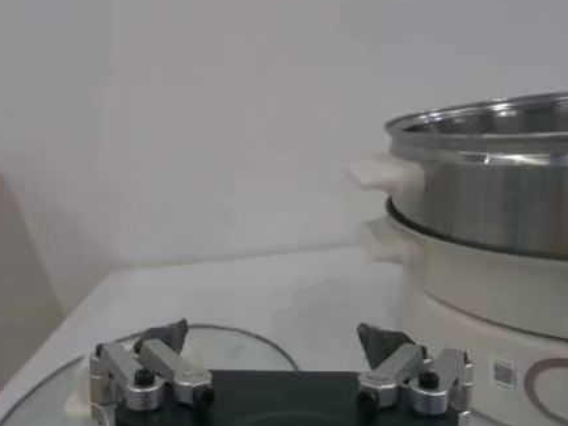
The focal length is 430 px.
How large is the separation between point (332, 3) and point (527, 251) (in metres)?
0.474

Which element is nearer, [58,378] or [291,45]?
[58,378]

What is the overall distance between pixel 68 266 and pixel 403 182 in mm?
596

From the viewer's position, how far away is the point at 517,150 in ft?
0.839

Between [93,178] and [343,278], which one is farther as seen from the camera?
[93,178]

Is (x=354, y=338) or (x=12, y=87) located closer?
(x=354, y=338)

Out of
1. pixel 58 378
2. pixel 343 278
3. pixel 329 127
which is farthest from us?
pixel 329 127

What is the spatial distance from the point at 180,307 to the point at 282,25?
1.356 feet

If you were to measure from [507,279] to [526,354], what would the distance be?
0.053m

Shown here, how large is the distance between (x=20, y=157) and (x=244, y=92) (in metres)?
0.365

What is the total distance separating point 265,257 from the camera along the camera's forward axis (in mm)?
677

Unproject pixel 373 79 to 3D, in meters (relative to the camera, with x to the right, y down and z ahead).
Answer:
(0.127, -0.191, 0.638)

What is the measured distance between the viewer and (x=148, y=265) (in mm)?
694

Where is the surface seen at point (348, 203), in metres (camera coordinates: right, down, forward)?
(0.099, -0.014, 0.682)

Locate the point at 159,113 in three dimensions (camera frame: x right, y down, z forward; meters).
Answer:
(-0.186, -0.148, 0.640)

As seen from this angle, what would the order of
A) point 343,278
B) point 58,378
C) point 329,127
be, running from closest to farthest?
point 58,378 → point 343,278 → point 329,127

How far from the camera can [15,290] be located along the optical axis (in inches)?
27.87

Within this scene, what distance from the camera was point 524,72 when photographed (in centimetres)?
63.6

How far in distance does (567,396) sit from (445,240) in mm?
120

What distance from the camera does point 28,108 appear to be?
0.632 m

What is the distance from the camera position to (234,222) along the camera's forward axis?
683 millimetres

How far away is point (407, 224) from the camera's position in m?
0.342

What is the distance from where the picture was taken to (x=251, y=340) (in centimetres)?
47.3
